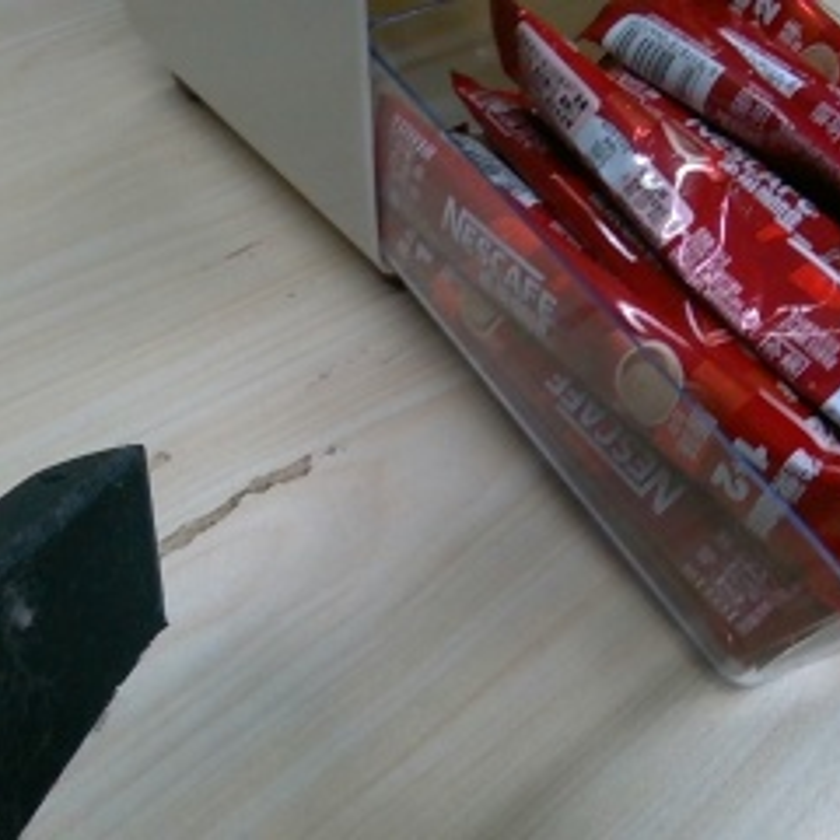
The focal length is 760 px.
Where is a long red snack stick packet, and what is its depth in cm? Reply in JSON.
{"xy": [817, 330], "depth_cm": 14.3}
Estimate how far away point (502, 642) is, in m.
0.17
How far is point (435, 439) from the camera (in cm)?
20.6
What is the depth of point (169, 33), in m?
0.25
